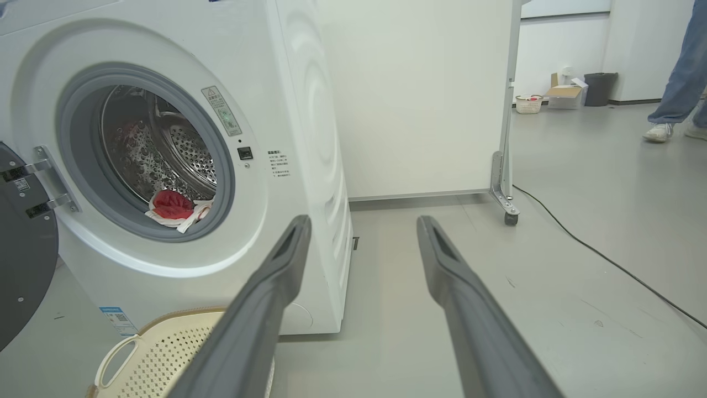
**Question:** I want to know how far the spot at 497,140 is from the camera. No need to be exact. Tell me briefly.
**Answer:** The spot at 497,140 appears at a camera distance of 88 centimeters.

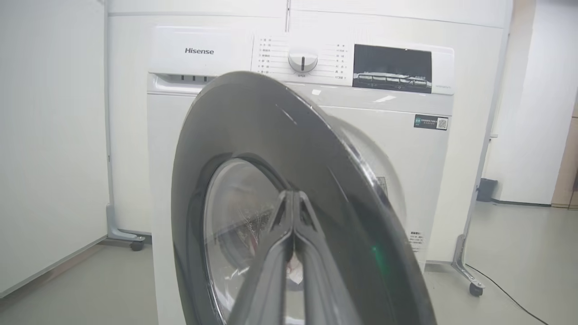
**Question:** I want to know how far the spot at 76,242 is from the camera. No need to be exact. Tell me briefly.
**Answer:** The spot at 76,242 appears at a camera distance of 80 centimeters.

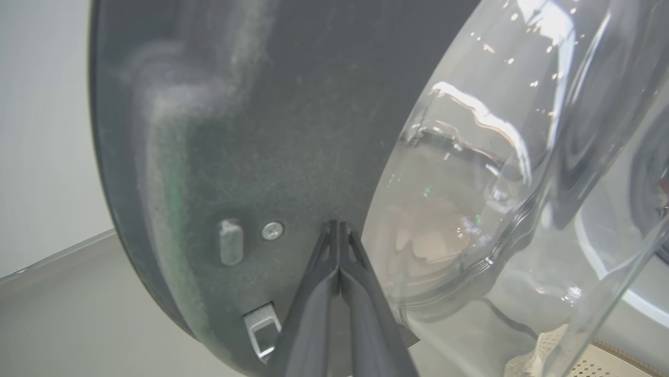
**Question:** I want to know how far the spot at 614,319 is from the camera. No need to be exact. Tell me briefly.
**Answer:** The spot at 614,319 appears at a camera distance of 36 centimeters.

